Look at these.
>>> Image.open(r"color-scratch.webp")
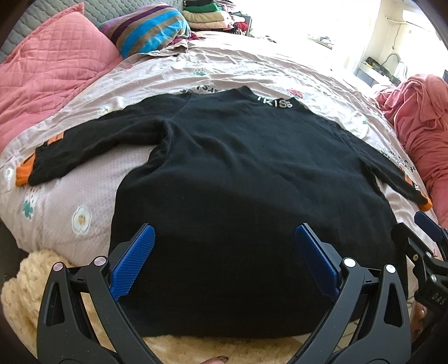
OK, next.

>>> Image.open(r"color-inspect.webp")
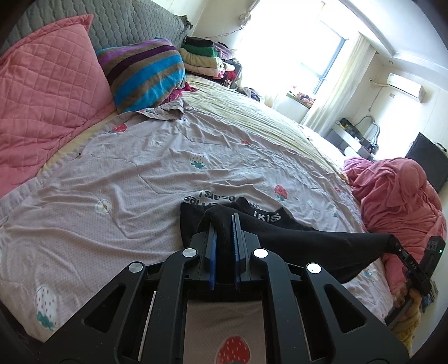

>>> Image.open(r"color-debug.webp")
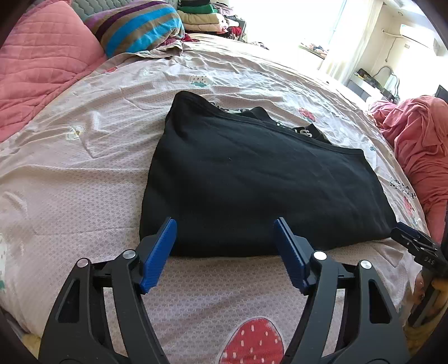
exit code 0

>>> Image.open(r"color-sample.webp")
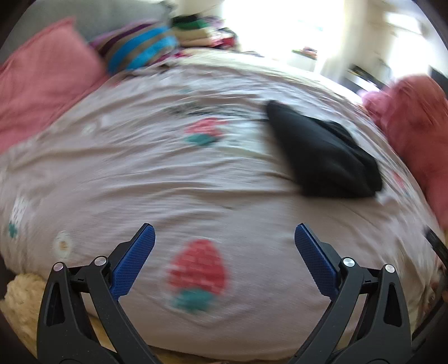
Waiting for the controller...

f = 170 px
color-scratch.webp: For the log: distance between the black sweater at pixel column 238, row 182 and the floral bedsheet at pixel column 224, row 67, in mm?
Looks like 474 millimetres.
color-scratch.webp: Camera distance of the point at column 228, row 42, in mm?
It's 906 millimetres away.
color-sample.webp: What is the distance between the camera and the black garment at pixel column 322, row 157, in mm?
Maybe 204 millimetres.
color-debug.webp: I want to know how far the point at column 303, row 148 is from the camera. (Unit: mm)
Its depth is about 249 millimetres.
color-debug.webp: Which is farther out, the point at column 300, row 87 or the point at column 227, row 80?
The point at column 300, row 87 is further away.
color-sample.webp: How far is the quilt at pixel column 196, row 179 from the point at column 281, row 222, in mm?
Close to 119 millimetres.
